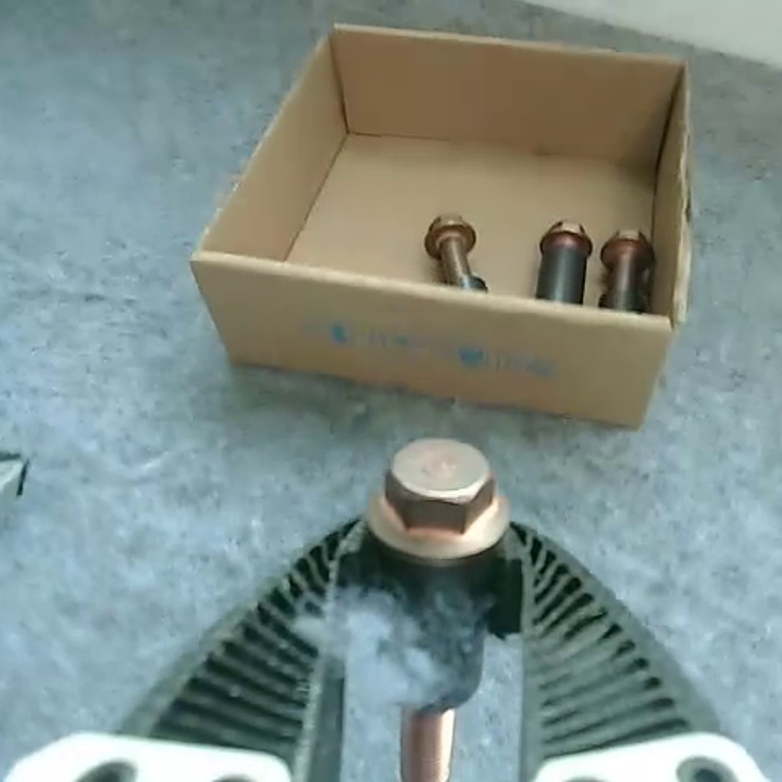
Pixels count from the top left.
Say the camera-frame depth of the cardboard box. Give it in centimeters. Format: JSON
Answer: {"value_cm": 24.2}
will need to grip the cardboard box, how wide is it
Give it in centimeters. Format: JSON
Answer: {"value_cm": 15.9}
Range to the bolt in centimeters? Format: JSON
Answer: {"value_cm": 10.4}
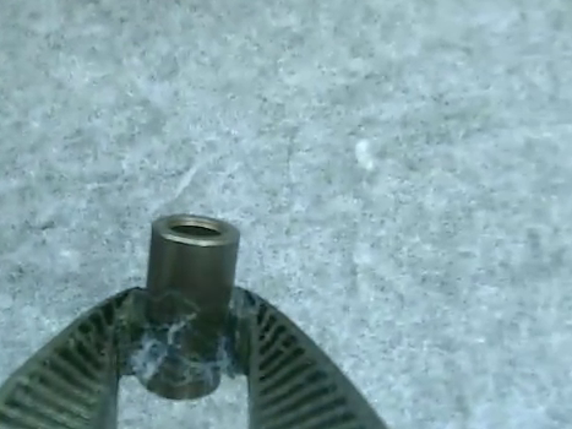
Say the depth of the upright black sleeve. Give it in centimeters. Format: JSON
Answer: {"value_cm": 10.6}
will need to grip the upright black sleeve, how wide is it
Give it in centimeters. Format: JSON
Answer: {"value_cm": 2.1}
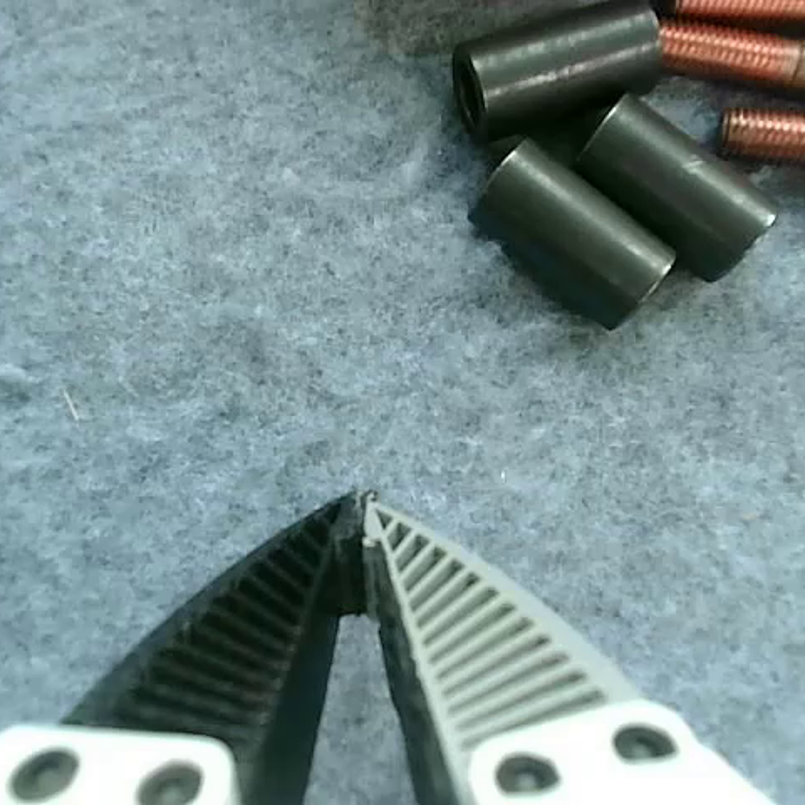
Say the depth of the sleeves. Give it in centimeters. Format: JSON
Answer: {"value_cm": 13.4}
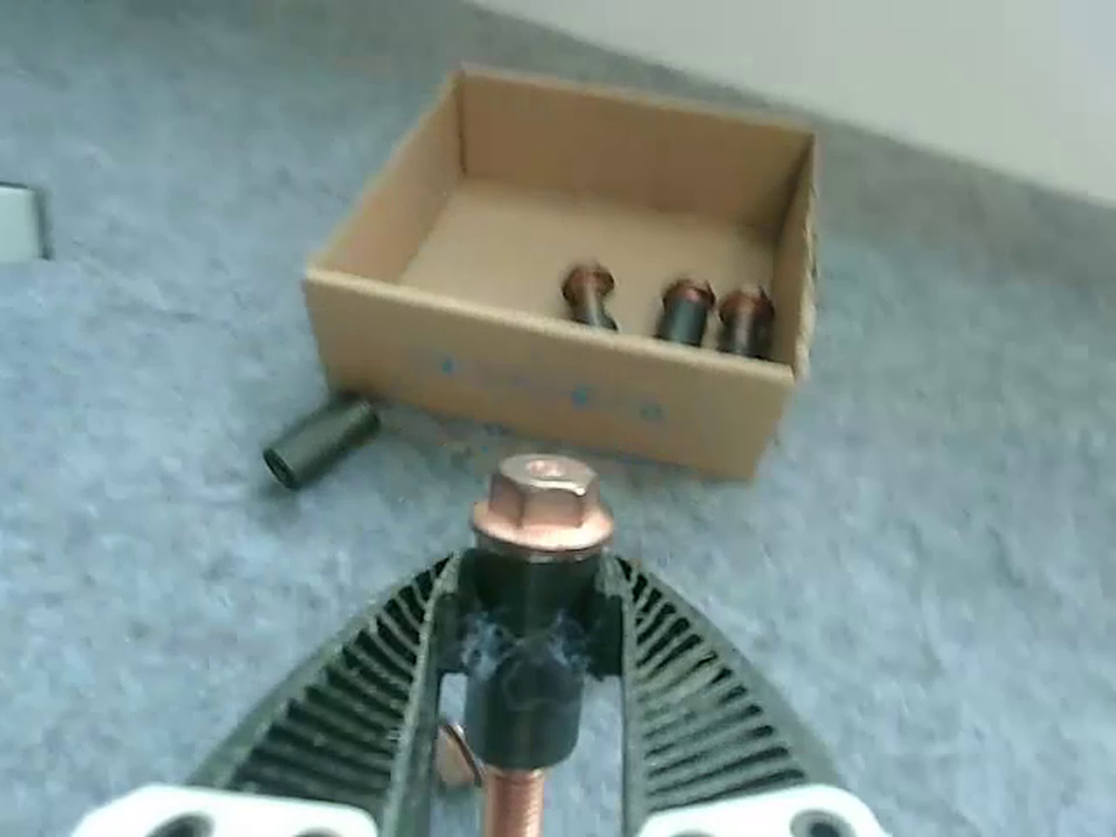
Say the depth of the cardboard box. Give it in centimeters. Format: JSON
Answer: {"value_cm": 25.2}
